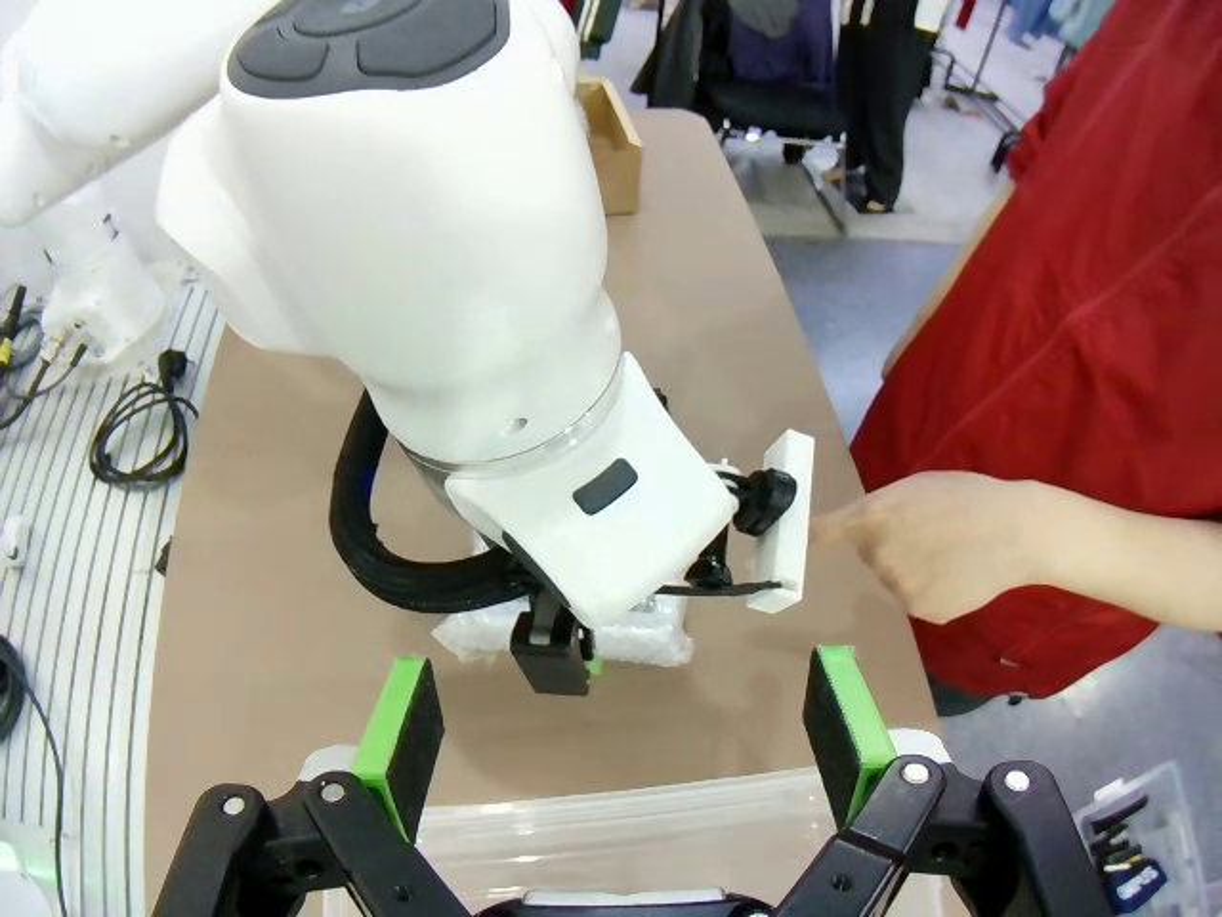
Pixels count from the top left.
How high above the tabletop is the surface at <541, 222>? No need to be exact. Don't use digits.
Three hundred seventy-seven millimetres
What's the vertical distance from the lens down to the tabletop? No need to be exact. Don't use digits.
Four hundred seventy-five millimetres
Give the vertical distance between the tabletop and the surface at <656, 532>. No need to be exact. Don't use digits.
Two hundred eighty-three millimetres
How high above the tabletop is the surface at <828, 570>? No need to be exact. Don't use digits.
Zero millimetres
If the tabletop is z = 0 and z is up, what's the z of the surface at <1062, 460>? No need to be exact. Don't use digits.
One hundred sixteen millimetres
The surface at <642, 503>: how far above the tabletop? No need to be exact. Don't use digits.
Two hundred eighty-seven millimetres
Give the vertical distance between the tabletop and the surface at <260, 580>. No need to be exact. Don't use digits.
Zero millimetres
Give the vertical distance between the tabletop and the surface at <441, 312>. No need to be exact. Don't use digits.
Three hundred sixty-one millimetres
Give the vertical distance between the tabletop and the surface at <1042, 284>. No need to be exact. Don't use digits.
One hundred ninety-five millimetres
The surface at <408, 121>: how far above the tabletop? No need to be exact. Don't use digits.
Four hundred ten millimetres
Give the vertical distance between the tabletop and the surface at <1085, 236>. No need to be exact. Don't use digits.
Two hundred forty-nine millimetres
